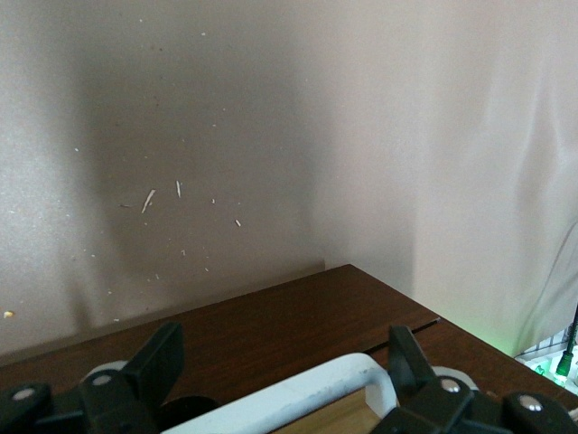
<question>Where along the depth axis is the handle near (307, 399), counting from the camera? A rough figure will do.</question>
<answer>6 in</answer>
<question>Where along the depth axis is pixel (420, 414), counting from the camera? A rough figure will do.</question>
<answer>4 in</answer>
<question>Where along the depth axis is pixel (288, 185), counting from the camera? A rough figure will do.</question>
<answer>11 in</answer>
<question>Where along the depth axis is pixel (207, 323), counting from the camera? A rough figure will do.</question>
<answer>9 in</answer>
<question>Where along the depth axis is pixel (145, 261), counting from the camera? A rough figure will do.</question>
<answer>9 in</answer>
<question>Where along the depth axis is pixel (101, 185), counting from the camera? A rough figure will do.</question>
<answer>9 in</answer>
